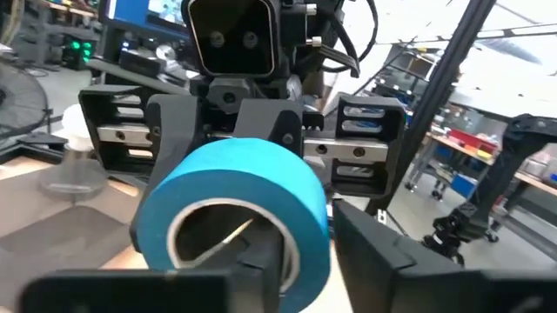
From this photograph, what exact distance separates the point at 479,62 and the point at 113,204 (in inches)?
221.23

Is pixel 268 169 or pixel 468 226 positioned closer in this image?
pixel 268 169

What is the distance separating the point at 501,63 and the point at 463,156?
1.733 metres

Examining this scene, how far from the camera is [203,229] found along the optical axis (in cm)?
10.1

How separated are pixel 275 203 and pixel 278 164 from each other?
0.013 metres

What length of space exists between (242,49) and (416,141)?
0.528 meters

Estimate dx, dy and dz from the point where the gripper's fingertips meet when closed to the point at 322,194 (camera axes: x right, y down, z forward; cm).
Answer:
(0.4, -0.7, -1.5)

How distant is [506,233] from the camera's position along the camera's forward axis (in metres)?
4.085

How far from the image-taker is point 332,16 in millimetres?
205

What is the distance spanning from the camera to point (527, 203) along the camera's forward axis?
10.995 ft

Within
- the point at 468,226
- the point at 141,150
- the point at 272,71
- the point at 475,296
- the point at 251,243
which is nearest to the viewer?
the point at 475,296

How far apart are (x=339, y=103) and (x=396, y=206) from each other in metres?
3.771

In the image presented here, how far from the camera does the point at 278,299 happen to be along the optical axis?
0.269 feet

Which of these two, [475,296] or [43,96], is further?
[43,96]

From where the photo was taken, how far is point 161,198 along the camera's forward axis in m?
0.080

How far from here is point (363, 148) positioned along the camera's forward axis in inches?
5.92

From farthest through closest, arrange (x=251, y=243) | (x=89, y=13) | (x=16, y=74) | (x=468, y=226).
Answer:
(x=89, y=13) → (x=16, y=74) → (x=468, y=226) → (x=251, y=243)

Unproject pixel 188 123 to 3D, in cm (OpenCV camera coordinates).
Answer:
(-4.5, -1.7, 13.7)

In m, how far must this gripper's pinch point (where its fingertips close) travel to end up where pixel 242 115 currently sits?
0.055

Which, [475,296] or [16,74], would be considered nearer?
[475,296]

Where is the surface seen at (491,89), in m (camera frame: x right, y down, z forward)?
(3.387, -1.131, 4.484)

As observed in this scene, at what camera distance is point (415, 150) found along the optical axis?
1.940 ft

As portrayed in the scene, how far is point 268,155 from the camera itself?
0.289 feet

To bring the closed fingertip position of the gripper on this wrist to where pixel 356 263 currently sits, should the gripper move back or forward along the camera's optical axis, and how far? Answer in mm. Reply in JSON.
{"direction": "back", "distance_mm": 30}

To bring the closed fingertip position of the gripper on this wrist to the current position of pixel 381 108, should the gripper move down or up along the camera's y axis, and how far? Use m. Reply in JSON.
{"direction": "up", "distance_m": 0.044}

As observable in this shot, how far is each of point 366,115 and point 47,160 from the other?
0.615m

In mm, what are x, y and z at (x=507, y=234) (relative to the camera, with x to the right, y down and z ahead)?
(3329, 1100, 4085)
